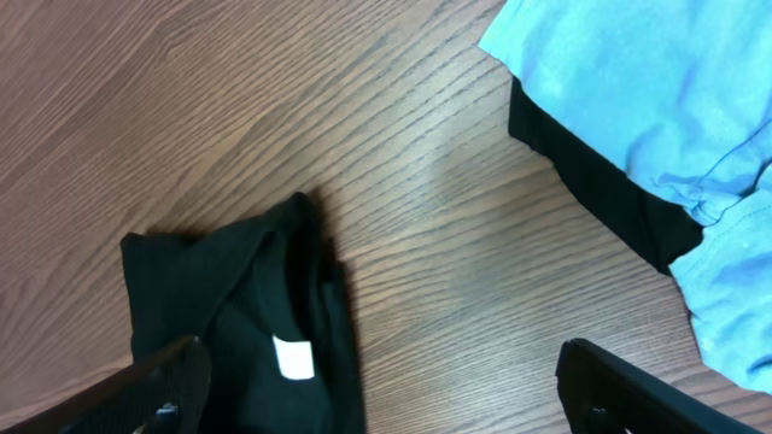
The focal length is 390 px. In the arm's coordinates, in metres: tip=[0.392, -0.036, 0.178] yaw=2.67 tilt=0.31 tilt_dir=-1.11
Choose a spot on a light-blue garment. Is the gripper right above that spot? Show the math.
Light-blue garment: pixel (644, 71)
Going straight down, the gripper lands at: (451, 202)
Gap right in the picture ≈ 0.098 m
Gap up in the picture ≈ 0.080 m
Picture right, in the arm's axes = (cos(yaw), sin(yaw)) = (cos(2.67), sin(2.67)) = (-0.891, 0.454)
Picture up, in the arm's axes = (-sin(yaw), cos(yaw)) = (-0.454, -0.891)
Move = gap right * picture right + gap up * picture up = 0.098 * (-0.891, 0.454) + 0.080 * (-0.454, -0.891) = (-0.124, -0.027) m
New position = tip + move = (0.392, -0.036) + (-0.124, -0.027) = (0.268, -0.063) m
Distance to move = sqrt((-0.124)^2 + (-0.027)^2) = 0.127 m
Lined up (within 0.02 m)? 0.127 >= 0.02, so no
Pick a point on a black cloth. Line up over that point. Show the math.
Black cloth: pixel (239, 285)
Going straight down, the gripper lands at: (451, 202)
Gap right in the picture ≈ -0.156 m
Gap up in the picture ≈ -0.069 m
Picture right, in the arm's axes = (cos(yaw), sin(yaw)) = (cos(2.67), sin(2.67)) = (-0.891, 0.454)
Picture up, in the arm's axes = (-sin(yaw), cos(yaw)) = (-0.454, -0.891)
Move = gap right * picture right + gap up * picture up = -0.156 * (-0.891, 0.454) + (-0.069) * (-0.454, -0.891) = (0.170, -0.009) m
New position = tip + move = (0.392, -0.036) + (0.170, -0.009) = (0.562, -0.045) m
Distance to move = sqrt(0.170^2 + (-0.009)^2) = 0.170 m
Lined up before moving (within 0.02 m)? 0.170 >= 0.02, so no
